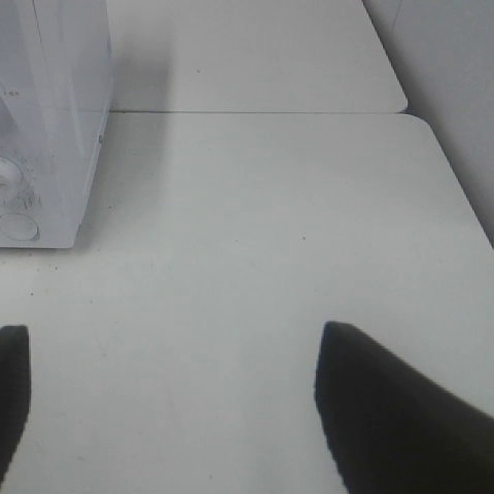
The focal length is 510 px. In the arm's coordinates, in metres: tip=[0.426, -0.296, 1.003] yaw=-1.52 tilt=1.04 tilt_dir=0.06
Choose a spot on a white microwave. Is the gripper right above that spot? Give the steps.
White microwave: at (66, 94)
Going straight down, the gripper lands: below the image
Gap right in the image ≈ -0.087 m
Gap up in the image ≈ 0.311 m
Image right, in the arm's axes = (cos(yaw), sin(yaw)) = (cos(-1.52), sin(-1.52)) = (0.051, -0.999)
Image up, in the arm's axes = (-sin(yaw), cos(yaw)) = (0.999, 0.051)
Move = gap right × image right + gap up × image up = -0.087 × (0.051, -0.999) + 0.311 × (0.999, 0.051) = (0.306, 0.103) m
Goal = tip + move = (0.426, -0.296) + (0.306, 0.103) = (0.732, -0.193) m
Length of the move = √(0.306² + 0.103²) = 0.323 m
Lined up (within 0.02 m)? 0.323 ≥ 0.02, so no
